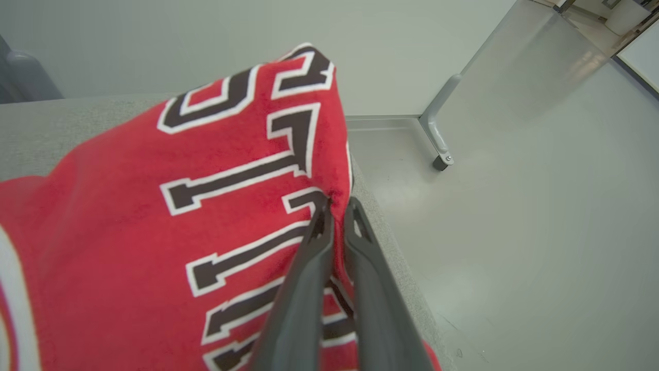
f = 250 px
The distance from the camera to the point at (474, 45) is 70.3 centimeters.
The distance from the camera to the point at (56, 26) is 36.1 centimeters.
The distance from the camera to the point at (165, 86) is 50.6 centimeters.
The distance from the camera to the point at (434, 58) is 70.1 centimeters.
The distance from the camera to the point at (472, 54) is 72.8 centimeters.
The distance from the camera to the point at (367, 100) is 75.6 centimeters.
